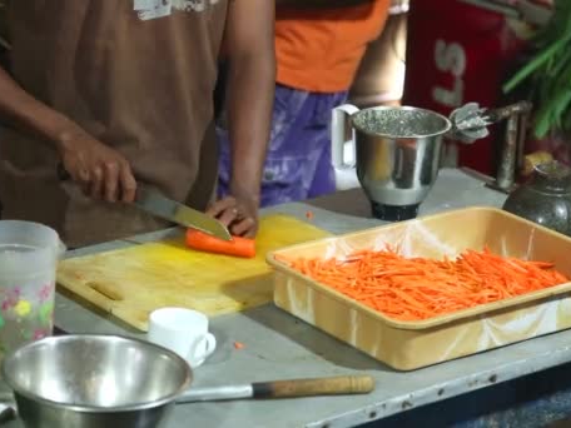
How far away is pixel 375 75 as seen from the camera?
17.5ft

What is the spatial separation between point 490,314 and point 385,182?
663mm

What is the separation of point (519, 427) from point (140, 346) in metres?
0.84

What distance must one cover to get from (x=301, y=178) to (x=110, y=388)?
2.18 metres

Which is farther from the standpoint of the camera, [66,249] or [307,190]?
[307,190]

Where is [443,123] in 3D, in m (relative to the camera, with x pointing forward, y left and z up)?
(3.03, -0.35, 0.20)

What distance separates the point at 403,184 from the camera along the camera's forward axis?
295 centimetres

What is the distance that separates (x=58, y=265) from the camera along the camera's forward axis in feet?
8.72

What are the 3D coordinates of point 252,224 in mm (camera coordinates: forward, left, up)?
(2847, 70, -22)

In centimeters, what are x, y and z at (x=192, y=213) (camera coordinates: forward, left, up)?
(275, 19, 0)

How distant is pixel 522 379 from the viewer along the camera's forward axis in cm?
252

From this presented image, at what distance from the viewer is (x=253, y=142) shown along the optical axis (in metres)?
3.20

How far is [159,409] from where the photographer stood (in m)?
1.93

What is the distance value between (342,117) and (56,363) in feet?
3.85

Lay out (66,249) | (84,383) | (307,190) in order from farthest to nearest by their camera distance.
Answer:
(307,190) > (66,249) > (84,383)

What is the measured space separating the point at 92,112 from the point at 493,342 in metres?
1.12

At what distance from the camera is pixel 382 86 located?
17.5ft

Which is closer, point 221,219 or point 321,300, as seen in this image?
point 321,300

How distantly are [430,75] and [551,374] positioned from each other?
270cm

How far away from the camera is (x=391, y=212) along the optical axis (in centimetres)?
301

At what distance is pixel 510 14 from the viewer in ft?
15.5

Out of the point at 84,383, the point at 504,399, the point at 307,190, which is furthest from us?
the point at 307,190

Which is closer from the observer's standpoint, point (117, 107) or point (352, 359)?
point (352, 359)
